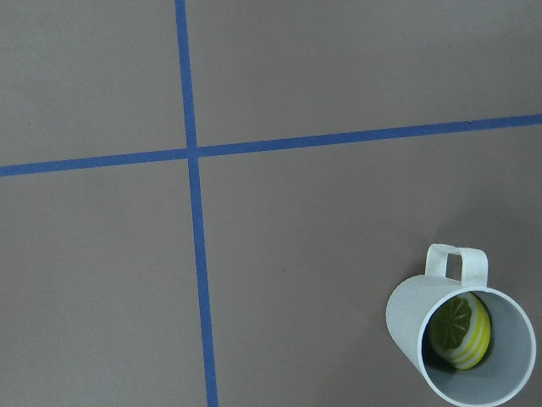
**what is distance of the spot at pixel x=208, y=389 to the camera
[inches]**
14.6 in

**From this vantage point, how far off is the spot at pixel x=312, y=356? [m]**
0.370 m

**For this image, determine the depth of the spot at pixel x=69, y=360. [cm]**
37.6 cm

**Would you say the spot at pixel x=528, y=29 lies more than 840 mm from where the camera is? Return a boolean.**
False

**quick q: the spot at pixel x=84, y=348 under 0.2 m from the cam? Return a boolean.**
False

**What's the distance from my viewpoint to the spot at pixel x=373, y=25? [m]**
0.383 m

